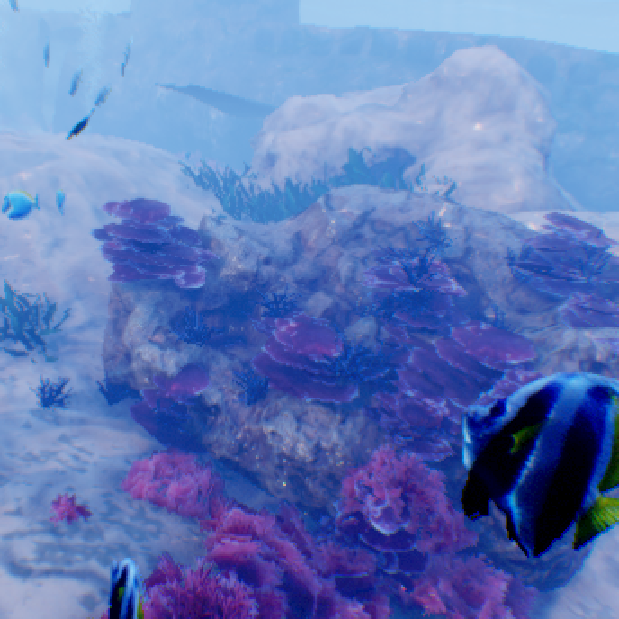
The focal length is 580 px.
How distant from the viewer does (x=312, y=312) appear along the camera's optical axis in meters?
8.84

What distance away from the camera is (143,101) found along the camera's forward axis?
25181mm

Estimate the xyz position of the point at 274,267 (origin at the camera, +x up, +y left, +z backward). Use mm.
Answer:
(694, 621, -9213)

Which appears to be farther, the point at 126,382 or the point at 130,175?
the point at 130,175

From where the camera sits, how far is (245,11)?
25.2m

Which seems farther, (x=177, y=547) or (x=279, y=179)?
(x=279, y=179)

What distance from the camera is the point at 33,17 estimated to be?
1134 inches

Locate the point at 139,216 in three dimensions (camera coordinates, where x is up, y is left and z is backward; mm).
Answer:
(1381, 2548, -8172)

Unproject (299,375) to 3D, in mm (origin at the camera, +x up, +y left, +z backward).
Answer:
(-811, 183, -7387)

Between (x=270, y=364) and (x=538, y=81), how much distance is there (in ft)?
57.3

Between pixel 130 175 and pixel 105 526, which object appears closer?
pixel 105 526

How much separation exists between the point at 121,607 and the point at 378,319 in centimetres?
645

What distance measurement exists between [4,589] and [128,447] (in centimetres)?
316

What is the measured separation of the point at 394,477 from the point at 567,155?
1630cm

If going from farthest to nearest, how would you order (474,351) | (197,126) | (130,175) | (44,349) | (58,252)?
1. (197,126)
2. (130,175)
3. (58,252)
4. (44,349)
5. (474,351)

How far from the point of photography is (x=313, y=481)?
7128 millimetres

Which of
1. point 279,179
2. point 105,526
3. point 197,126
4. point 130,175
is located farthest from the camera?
point 197,126

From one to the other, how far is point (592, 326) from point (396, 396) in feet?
8.55

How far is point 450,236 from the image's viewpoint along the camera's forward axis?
9676 millimetres

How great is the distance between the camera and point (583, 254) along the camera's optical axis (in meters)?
8.54

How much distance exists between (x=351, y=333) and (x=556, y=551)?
3.09m

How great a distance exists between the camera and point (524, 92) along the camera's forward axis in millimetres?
14569

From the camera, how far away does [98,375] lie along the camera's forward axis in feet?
30.0
